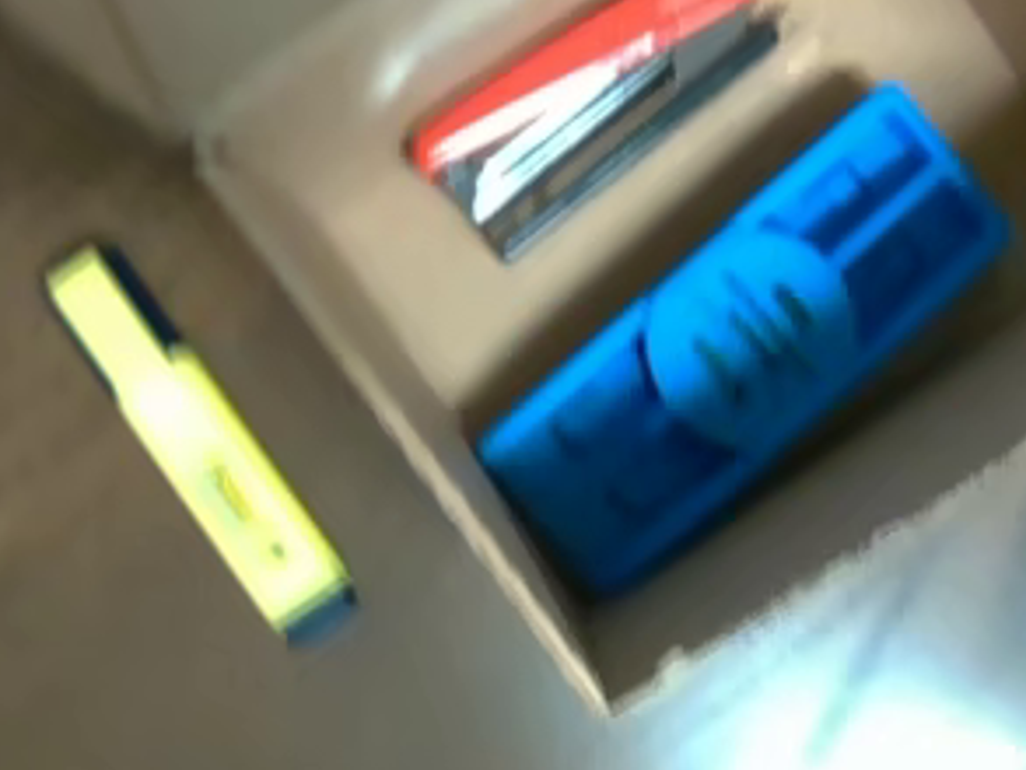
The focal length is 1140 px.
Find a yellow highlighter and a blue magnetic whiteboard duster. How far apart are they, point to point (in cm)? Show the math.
Yellow highlighter: at (197, 439), depth ≈ 30.9 cm
Blue magnetic whiteboard duster: at (646, 432), depth ≈ 29.4 cm
Offset across the image ≈ 12.0 cm
Depth offset = 30.9 - 29.4 = 1.5 cm
Straight-line distance = √(offset across the image² + depth offset²) = √(12.0² + 1.5²) = 12.1 cm
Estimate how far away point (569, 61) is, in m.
0.287
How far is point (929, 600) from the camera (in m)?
0.321
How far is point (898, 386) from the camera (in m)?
0.309
